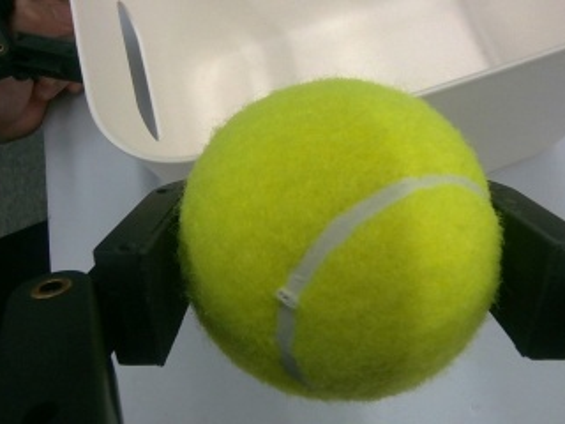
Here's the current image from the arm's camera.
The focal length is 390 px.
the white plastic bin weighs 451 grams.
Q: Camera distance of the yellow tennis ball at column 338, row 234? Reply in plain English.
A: The distance between the lens and the yellow tennis ball at column 338, row 234 is 2.5 inches.
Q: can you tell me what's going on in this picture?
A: a black gripper is holding a yellow-green tennis ball over a white surface, with a white plastic bin behind it and part of a hand at the left edge.
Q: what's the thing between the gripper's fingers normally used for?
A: playing tennis
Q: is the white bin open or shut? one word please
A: open
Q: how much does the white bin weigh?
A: the white bin weighs 451 grams.
